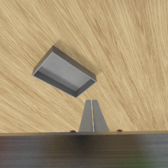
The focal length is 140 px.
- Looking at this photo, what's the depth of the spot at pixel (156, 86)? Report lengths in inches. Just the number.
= 13.6
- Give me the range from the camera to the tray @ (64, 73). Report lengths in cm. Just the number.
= 28.6
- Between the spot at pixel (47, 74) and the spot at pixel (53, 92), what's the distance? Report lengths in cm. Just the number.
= 5.9
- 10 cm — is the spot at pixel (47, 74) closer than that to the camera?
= no
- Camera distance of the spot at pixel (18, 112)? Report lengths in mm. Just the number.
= 369
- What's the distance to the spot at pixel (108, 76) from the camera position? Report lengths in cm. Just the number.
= 30.9
